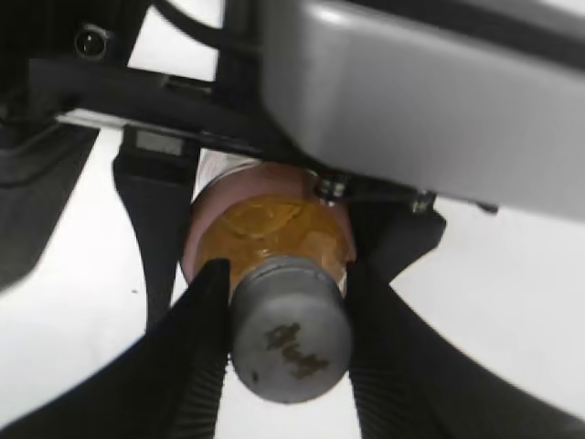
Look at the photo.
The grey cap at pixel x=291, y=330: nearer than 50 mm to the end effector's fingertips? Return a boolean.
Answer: true
